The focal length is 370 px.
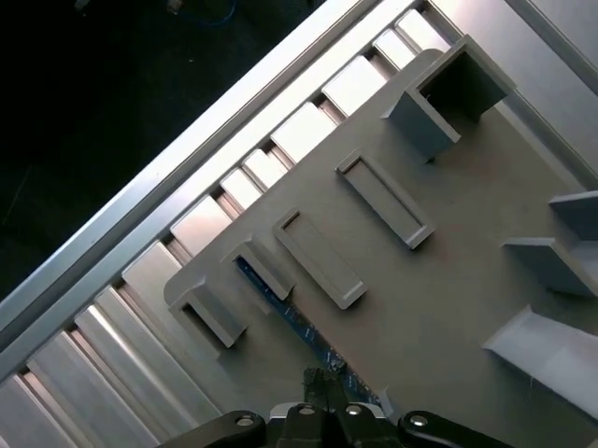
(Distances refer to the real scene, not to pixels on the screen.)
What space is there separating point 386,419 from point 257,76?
18.5cm

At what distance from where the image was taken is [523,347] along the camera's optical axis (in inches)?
6.97

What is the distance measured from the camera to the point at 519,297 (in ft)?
0.650

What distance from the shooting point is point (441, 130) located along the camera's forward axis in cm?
16.5

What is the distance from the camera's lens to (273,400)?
20.6 cm

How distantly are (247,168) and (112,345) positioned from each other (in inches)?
5.16

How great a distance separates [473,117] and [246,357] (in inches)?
7.14

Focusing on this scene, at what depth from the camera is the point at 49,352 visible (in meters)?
0.218

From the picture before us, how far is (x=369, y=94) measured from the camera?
210 millimetres

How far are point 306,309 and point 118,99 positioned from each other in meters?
1.086

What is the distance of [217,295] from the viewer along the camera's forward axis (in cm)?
20.6

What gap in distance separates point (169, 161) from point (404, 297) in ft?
0.502

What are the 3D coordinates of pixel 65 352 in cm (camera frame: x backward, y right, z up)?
(-21.7, -13.7, -7.3)

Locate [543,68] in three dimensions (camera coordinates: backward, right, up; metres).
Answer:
(-0.205, 0.138, 0.090)

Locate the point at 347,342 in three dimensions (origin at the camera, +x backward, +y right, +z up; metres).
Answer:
(-0.203, 0.027, -0.062)

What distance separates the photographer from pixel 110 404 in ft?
0.707

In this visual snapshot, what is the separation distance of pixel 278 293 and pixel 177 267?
0.228 feet

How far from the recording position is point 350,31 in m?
0.211
